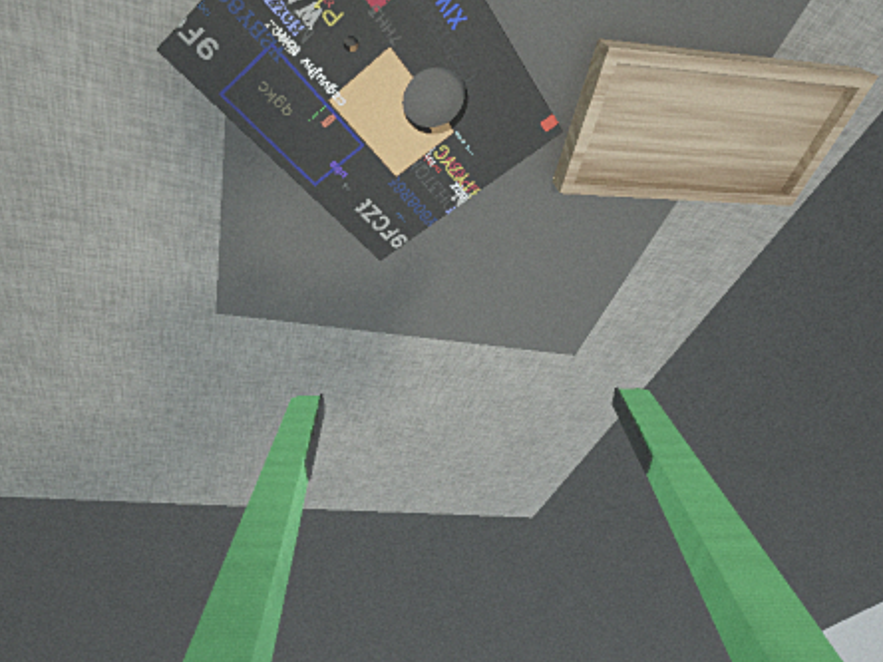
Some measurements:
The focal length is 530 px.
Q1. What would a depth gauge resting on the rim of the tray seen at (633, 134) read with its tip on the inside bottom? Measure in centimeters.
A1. Roughly 0.8 cm

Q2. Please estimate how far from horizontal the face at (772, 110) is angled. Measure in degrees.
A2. Roughly 0°

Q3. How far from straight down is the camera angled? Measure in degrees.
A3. Roughly 45°

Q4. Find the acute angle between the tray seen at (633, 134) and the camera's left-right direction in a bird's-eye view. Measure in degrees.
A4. Roughly 9°

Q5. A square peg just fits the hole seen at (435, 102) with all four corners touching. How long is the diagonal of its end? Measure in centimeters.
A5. Roughly 3.6 cm

